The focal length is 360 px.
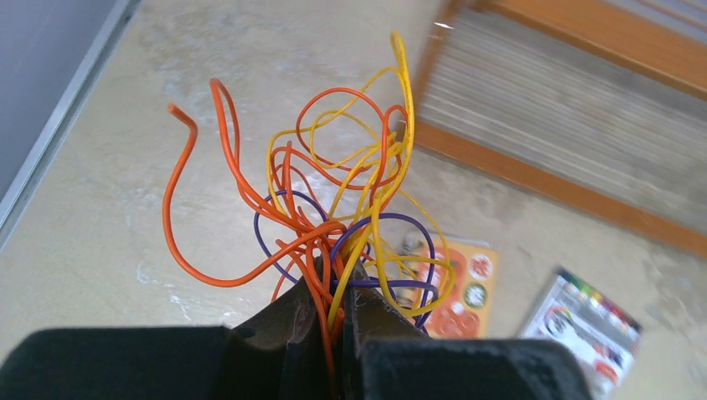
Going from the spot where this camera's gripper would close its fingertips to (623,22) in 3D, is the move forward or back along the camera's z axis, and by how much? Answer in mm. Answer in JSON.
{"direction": "forward", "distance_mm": 27}

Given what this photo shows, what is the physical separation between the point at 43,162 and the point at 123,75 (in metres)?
0.100

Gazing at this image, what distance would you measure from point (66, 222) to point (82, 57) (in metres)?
0.149

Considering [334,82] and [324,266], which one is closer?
[324,266]

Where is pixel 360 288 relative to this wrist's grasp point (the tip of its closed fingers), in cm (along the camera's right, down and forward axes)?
(0.8, 0.0, -4.4)

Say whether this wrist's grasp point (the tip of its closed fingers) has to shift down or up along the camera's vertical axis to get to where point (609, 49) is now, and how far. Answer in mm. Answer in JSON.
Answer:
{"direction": "up", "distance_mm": 102}

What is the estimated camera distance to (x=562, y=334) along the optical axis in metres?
0.315

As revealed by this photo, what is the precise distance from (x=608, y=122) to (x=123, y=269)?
0.463 metres

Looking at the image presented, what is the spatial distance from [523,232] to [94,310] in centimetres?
38.0

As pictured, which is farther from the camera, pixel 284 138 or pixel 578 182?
pixel 578 182

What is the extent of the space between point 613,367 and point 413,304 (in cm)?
19.1

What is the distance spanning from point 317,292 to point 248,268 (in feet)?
0.747

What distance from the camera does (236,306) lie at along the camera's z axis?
1.004 feet

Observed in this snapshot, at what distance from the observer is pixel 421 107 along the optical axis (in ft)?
1.075

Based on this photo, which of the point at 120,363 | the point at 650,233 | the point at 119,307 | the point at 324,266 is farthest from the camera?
the point at 650,233

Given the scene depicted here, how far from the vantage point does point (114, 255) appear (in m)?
0.299

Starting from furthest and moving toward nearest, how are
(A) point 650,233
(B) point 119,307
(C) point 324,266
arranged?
1. (A) point 650,233
2. (B) point 119,307
3. (C) point 324,266

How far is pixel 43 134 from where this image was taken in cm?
30.9

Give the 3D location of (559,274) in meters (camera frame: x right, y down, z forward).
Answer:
(0.185, 0.066, 0.328)

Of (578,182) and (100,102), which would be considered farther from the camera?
(578,182)

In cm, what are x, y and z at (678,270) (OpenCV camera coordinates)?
(31.0, 6.5, 34.4)

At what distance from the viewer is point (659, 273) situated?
1.122 ft

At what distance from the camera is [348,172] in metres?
0.318

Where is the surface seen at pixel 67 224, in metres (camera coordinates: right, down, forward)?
(-0.245, 0.018, 0.297)

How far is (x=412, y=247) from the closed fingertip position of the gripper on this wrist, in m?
0.172

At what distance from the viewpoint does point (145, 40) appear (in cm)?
31.0

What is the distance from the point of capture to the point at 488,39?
0.337 metres
